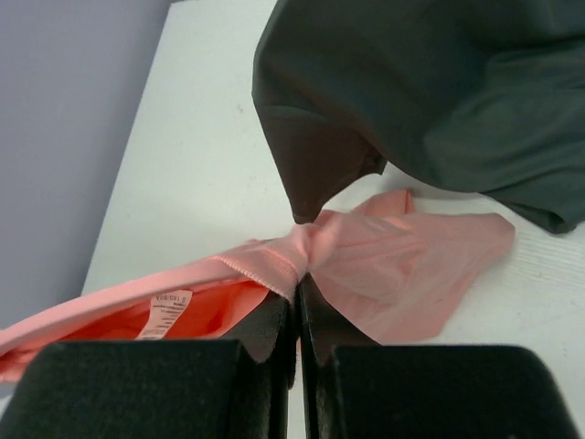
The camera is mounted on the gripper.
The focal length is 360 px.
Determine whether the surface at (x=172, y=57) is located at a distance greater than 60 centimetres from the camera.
Yes
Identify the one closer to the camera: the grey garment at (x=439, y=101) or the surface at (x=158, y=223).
Should be the grey garment at (x=439, y=101).
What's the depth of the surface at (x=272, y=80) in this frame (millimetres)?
Roughly 244 millimetres from the viewpoint.
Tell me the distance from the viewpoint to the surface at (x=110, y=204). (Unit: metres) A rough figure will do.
Approximately 0.75 metres.
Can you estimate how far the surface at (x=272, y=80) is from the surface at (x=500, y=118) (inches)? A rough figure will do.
~9 inches
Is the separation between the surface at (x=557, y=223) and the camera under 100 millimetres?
No
